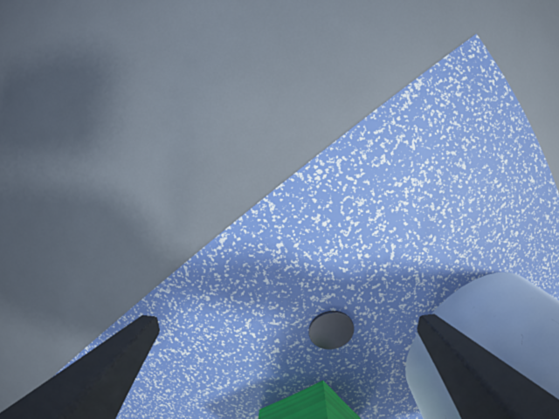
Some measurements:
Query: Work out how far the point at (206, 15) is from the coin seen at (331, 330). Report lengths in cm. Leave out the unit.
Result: 14.0
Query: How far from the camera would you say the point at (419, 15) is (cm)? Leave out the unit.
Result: 9.9
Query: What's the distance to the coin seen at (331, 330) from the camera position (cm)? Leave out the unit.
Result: 12.4
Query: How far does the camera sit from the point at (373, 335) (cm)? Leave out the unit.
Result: 12.6
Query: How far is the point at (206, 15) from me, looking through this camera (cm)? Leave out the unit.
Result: 10.3
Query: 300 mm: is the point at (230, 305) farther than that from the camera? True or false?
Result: false
